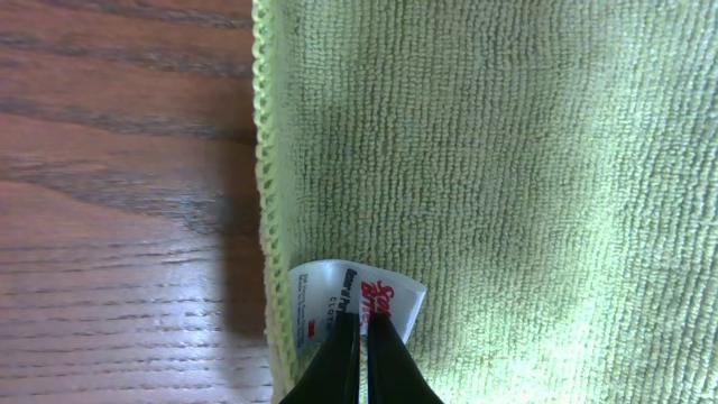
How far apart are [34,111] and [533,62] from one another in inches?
4.39

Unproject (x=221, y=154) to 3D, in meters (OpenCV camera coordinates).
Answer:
(-0.032, -0.011, 0.084)

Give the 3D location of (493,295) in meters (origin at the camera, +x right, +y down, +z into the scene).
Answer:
(0.034, 0.024, 0.094)

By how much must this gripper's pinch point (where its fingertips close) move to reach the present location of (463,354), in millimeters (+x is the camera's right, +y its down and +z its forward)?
(28, 7, 2)

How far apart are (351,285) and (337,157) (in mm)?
31

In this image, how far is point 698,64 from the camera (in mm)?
89

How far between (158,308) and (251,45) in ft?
0.218

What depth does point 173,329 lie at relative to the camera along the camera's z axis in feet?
0.298

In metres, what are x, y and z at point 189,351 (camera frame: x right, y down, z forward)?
(-0.044, 0.038, 0.092)

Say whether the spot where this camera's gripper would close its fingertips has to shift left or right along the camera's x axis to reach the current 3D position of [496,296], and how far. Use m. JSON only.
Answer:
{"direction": "right", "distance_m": 0.036}

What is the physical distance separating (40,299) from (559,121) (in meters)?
0.131

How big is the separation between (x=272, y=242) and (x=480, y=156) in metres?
0.053

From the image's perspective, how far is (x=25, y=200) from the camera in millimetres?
80

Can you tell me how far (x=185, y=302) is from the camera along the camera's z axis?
0.090 meters

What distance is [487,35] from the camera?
83mm

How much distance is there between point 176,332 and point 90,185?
4.1 cm

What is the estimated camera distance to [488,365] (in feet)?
0.322

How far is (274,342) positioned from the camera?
85 mm

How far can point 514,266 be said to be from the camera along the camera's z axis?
9.3 cm

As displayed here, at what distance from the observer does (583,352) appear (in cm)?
10.0

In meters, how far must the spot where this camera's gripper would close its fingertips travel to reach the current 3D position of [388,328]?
0.016
